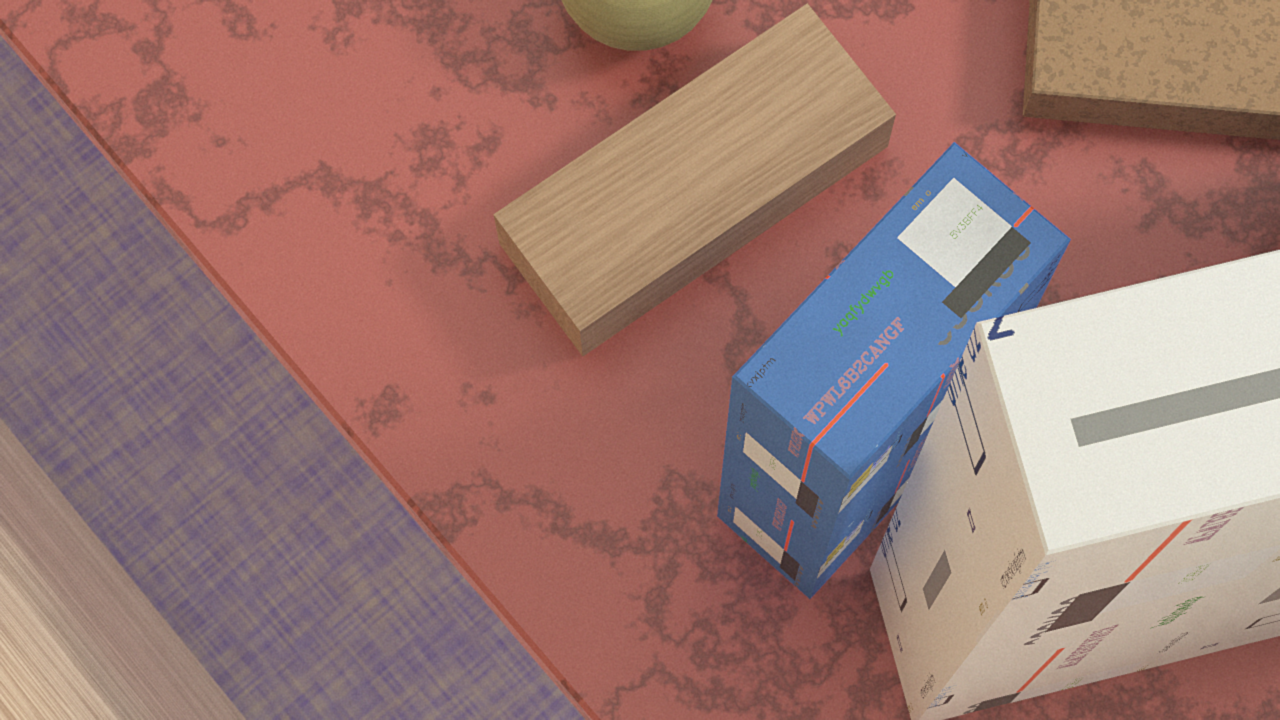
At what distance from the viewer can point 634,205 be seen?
2.691 feet

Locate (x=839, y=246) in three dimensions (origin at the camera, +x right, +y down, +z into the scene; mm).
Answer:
(69, -39, 848)

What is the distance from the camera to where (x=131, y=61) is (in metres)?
0.869

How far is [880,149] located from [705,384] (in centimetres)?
10.4

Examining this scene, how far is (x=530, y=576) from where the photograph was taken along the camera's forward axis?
0.817m

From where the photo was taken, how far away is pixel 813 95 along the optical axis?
830 mm

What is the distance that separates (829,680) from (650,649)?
2.35 inches

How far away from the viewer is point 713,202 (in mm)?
820

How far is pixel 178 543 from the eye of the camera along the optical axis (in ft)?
5.078

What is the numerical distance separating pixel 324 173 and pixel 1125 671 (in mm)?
321

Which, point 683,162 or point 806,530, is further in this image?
point 683,162

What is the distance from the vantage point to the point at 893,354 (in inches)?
25.73

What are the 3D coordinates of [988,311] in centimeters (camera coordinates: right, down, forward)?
(9.3, -1.3, 65.7)

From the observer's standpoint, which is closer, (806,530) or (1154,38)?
(806,530)

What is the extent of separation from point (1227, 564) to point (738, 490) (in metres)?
0.190

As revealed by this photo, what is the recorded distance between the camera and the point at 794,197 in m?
0.837

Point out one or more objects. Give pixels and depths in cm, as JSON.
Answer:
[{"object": "block", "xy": [694, 179], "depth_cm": 82.3}]

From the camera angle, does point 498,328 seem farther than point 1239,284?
Yes
